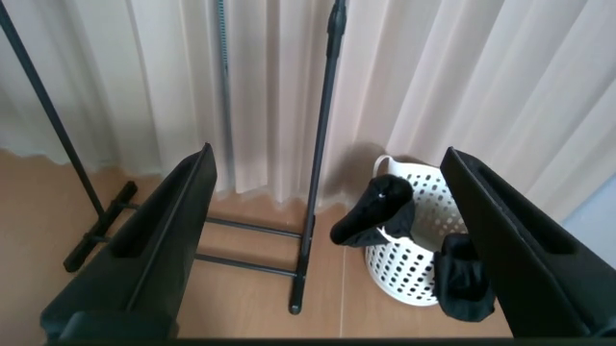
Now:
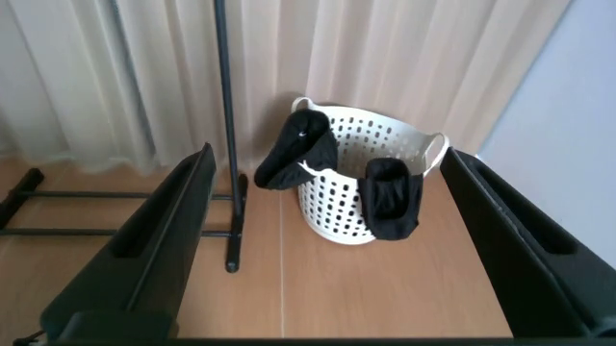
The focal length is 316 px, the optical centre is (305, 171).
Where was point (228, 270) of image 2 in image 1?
[291, 311]
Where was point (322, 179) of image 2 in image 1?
[397, 244]
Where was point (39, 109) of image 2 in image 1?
[143, 131]
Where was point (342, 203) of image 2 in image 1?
[412, 269]
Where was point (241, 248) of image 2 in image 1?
[304, 290]
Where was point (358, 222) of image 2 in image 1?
[425, 288]
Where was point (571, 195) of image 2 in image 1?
out of view
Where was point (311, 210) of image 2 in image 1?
[377, 266]
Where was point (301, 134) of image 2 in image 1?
[381, 195]
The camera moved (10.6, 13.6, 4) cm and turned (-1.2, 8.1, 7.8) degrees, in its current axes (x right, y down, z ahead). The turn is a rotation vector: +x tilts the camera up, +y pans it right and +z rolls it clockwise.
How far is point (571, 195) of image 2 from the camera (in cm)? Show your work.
In image 1: out of view, so can't triangulate
Depth by eye: about 91.4 cm
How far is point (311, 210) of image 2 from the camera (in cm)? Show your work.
In image 1: (377, 266)
Lens distortion: small
Corrected for the turn = (377, 266) rotated by (1.2, -8.1, -7.8) degrees = (342, 249)
Shift in y = 249 - 210 = 39 px
Pixels from centre = 249 - 171 = 78 px
Depth = (focal length * move down - pixels from centre * move ahead) / shift = (316 * 13.6 - 78 * 4) / 39 = (4297.6 - 312) / 39 = 3985.6 / 39 = 102.2 cm
